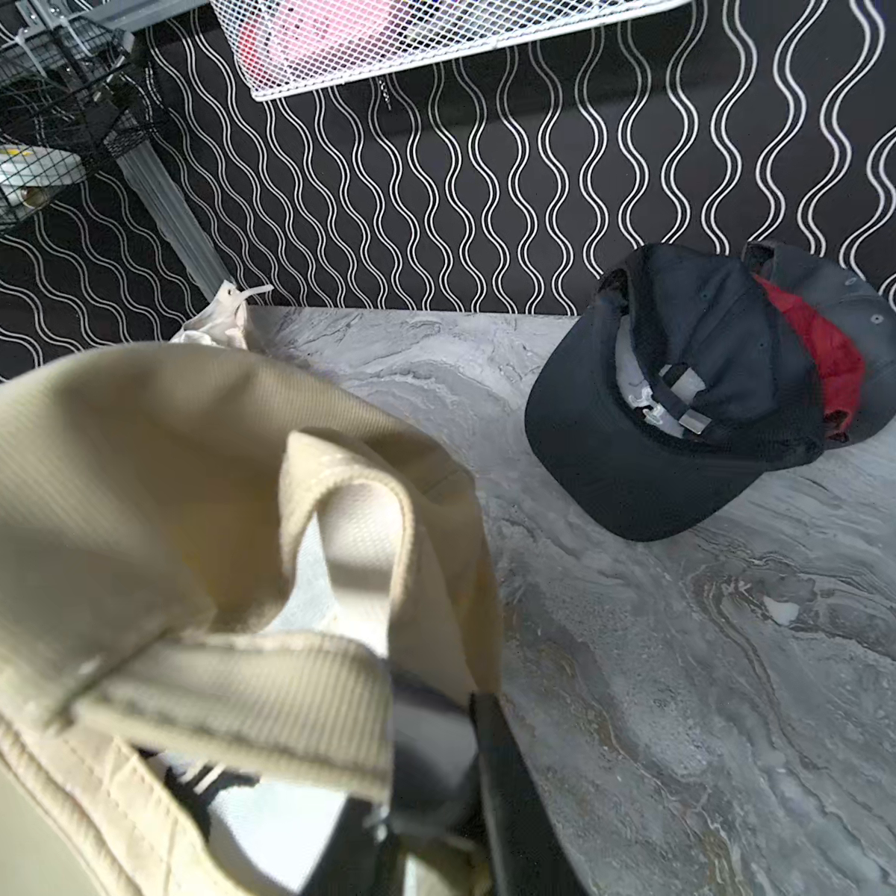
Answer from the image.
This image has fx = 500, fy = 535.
The distance from the fingertips to the buckle at (426, 745) is 0.021 m.
For alignment with the ribbed back strap at (248, 691), the direction of travel is left.
Seen from the wrist camera, the ribbed back strap at (248, 691) sits off the gripper axis vertically, at 0.012 m up.
